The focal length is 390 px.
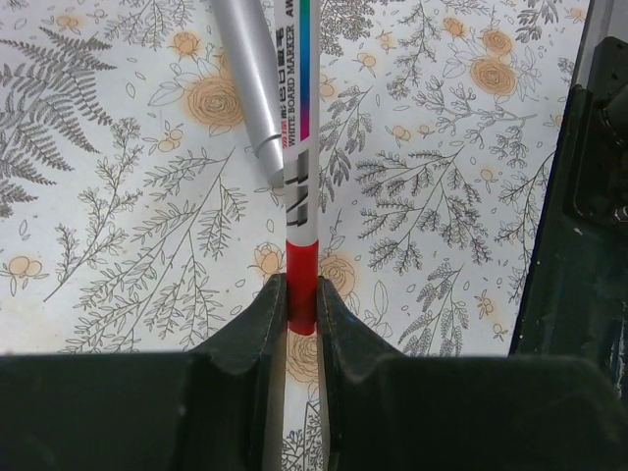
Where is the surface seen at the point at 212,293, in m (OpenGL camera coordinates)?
(-0.052, -0.030, -0.214)

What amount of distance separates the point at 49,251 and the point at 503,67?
356mm

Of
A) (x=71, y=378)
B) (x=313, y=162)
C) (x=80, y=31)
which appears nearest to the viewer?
(x=71, y=378)

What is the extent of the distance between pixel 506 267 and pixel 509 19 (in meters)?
0.239

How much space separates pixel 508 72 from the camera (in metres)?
0.315

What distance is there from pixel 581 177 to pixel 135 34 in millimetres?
338

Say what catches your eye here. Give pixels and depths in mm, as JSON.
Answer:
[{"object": "white board marker", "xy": [299, 187], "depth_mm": 110}, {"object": "microphone", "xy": [247, 79], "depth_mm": 238}]

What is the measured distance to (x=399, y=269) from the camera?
0.236 m

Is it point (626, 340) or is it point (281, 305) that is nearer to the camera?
point (281, 305)

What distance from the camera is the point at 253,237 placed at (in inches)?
9.03

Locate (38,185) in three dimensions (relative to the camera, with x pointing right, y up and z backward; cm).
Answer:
(-15.6, 3.1, -22.1)

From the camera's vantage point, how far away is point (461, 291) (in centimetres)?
23.7

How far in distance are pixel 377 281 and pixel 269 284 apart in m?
0.115

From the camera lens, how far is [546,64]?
1.069 feet

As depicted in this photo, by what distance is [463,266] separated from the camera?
0.800 ft

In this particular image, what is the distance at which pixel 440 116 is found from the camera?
11.26 inches

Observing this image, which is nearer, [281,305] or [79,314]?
[281,305]

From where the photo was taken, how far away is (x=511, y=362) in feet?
0.110
